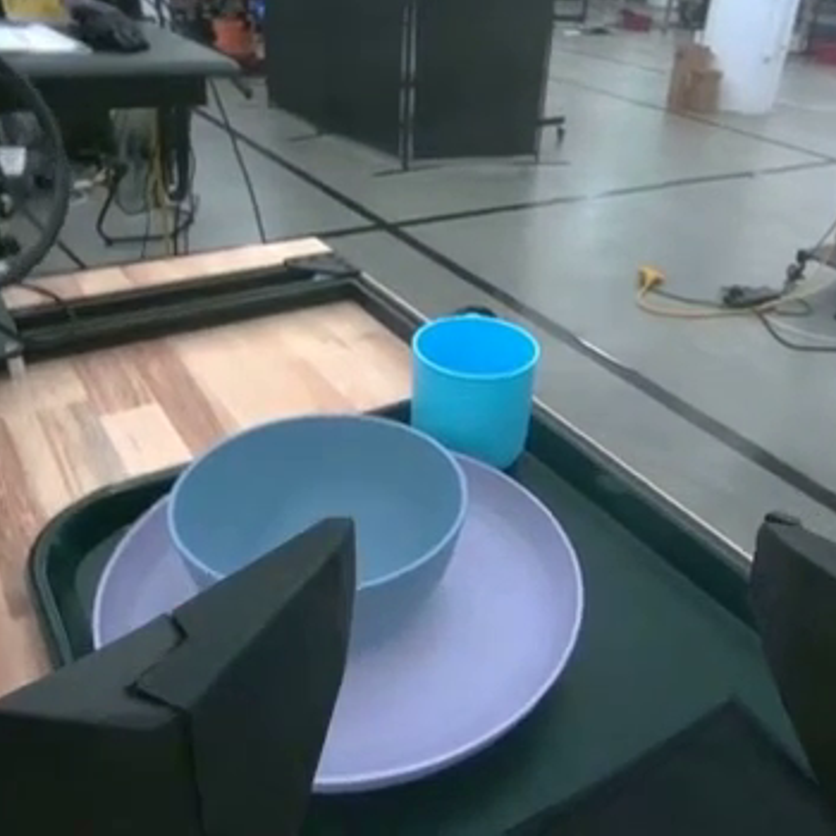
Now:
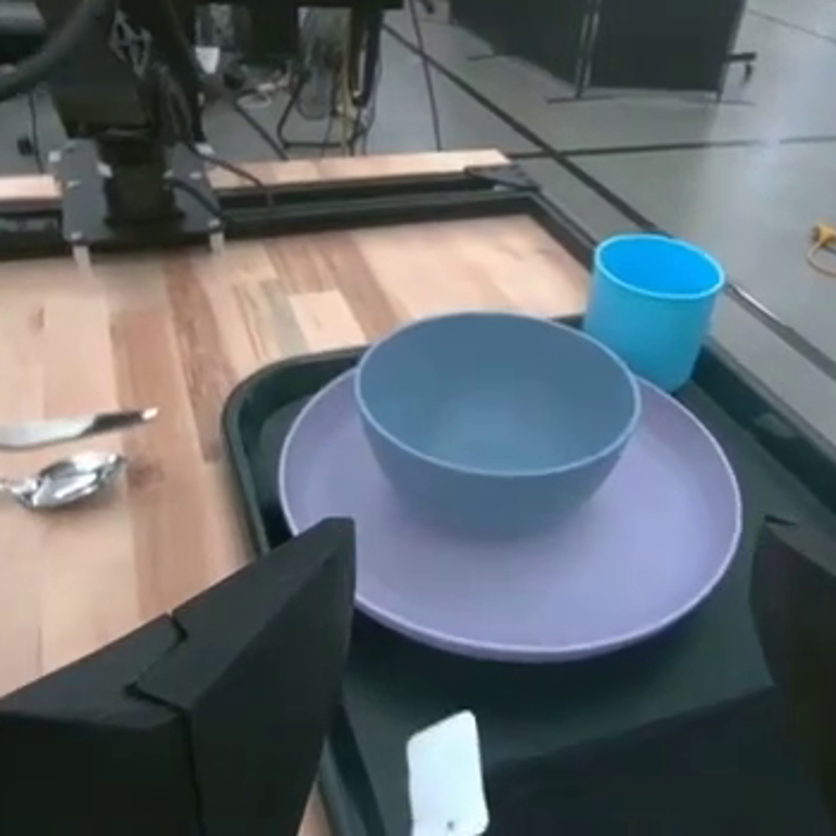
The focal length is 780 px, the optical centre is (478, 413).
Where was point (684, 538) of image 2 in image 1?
[530, 619]
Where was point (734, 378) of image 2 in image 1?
[565, 443]
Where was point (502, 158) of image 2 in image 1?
[322, 246]
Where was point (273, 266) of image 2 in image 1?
[82, 385]
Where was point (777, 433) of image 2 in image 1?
[610, 491]
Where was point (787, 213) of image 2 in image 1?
[613, 262]
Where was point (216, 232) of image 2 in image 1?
[14, 357]
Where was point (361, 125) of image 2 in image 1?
[183, 217]
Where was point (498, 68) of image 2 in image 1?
[322, 146]
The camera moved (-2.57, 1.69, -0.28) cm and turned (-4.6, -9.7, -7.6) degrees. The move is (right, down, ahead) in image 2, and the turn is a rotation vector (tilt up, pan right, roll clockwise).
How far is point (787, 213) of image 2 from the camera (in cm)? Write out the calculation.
In image 1: (613, 262)
Lens distortion: small
Corrected for the turn = (613, 262) rotated by (4.6, 9.7, 7.6) degrees = (783, 217)
Parallax in x = 783 - 787 = -4 px, too small to triangulate
Estimated depth ≈ 315.6 cm
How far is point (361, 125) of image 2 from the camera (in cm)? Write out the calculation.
In image 1: (183, 217)
Lens distortion: small
Corrected for the turn = (183, 217) rotated by (4.6, 9.7, 7.6) degrees = (352, 131)
Parallax in x = 352 - 361 = -9 px, too small to triangulate
Estimated depth ≈ 167.9 cm
